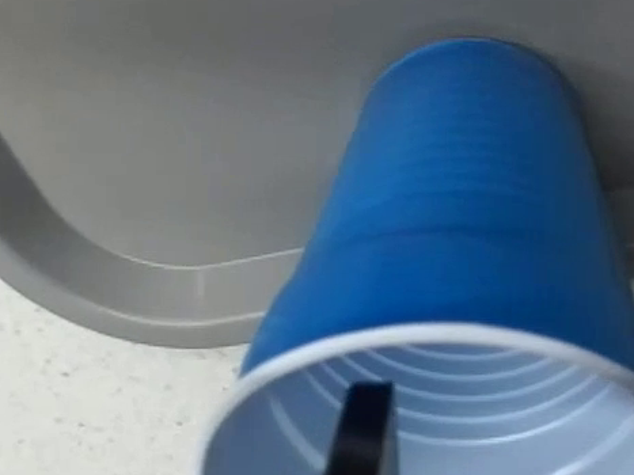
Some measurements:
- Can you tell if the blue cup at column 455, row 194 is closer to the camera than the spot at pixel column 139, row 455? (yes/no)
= Yes
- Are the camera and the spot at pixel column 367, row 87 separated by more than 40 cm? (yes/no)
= No
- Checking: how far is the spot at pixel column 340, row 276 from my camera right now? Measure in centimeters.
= 16.9
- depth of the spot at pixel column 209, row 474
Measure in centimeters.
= 17.9
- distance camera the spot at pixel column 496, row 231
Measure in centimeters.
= 16.9
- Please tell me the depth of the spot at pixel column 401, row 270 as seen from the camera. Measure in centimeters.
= 16.1
